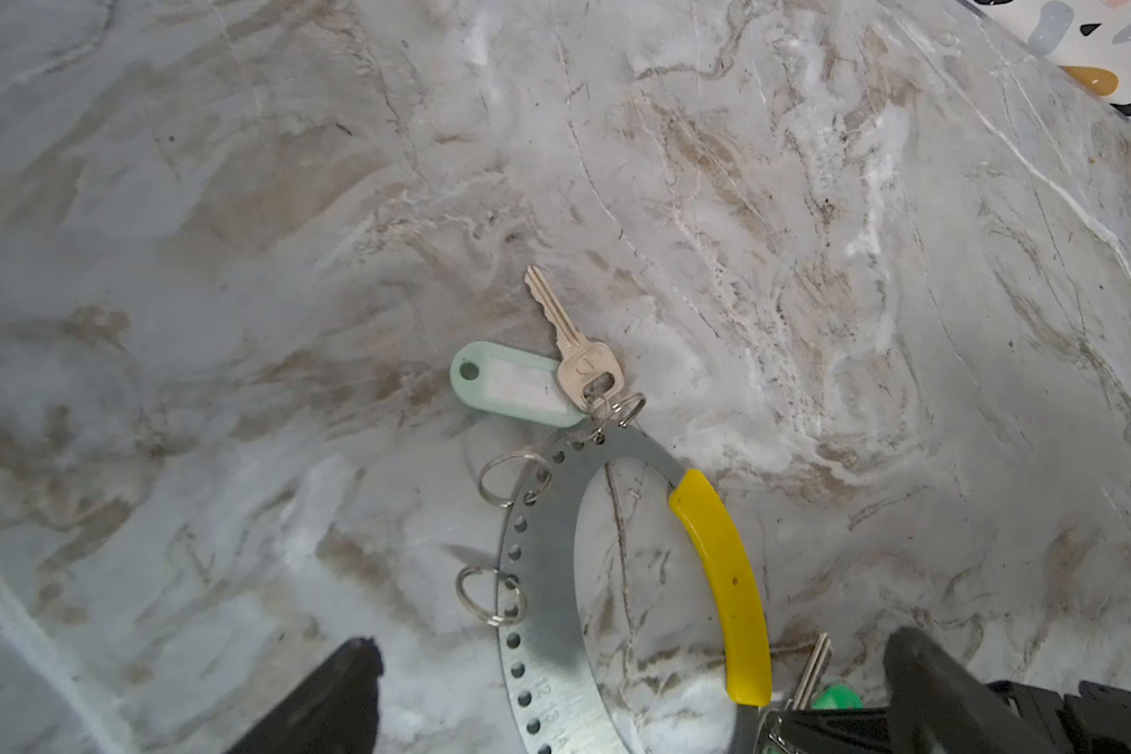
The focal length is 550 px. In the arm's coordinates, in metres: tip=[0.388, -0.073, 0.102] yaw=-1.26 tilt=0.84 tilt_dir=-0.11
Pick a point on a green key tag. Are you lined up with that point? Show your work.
Green key tag: pixel (503, 380)
Going straight down, the gripper lands at: (499, 608)
Gap right in the image ~ -0.004 m
Gap up in the image ~ 0.067 m
Image right, in the arm's axes = (cos(yaw), sin(yaw)) = (cos(-1.26), sin(-1.26)) = (0.306, -0.952)
Image up, in the arm's axes = (-sin(yaw), cos(yaw)) = (0.952, 0.306)
Move = gap right * image right + gap up * image up = -0.004 * (0.306, -0.952) + 0.067 * (0.952, 0.306) = (0.063, 0.024) m
Target = tip + move = (0.388, -0.073) + (0.063, 0.024) = (0.451, -0.049) m
Distance to move = sqrt(0.063**2 + 0.024**2) = 0.067 m
Lined up (within 0.02 m)? 0.067 >= 0.02, so no
